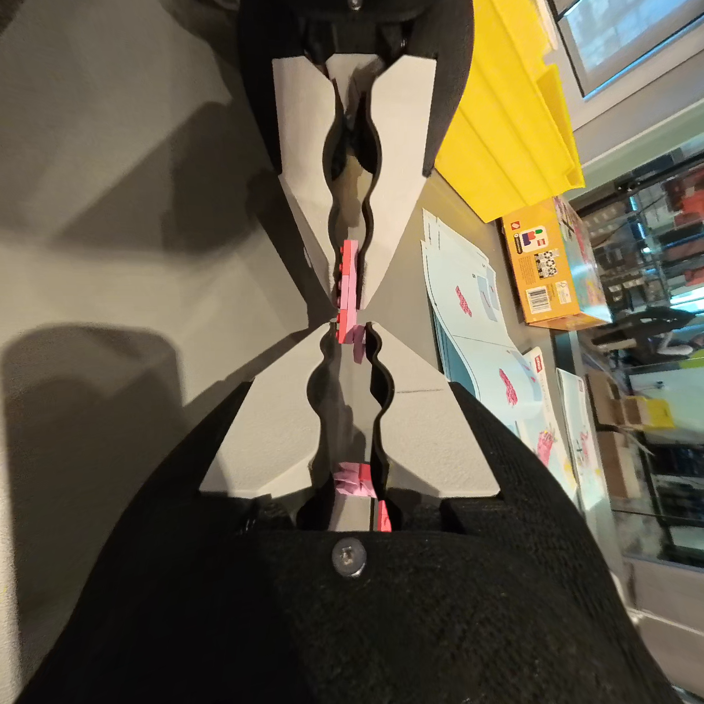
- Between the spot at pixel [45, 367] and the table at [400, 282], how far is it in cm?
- 20.5 centimeters.
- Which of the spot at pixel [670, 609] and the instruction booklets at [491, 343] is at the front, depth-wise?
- The instruction booklets at [491, 343].
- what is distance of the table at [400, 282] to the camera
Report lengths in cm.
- 23.6 centimeters.
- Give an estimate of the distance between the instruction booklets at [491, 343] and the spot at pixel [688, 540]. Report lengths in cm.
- 708.6 centimeters.
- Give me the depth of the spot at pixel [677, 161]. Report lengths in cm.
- 262.8 centimeters.
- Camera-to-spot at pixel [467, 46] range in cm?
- 11.5 centimeters.
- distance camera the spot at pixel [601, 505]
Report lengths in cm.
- 46.2 centimeters.
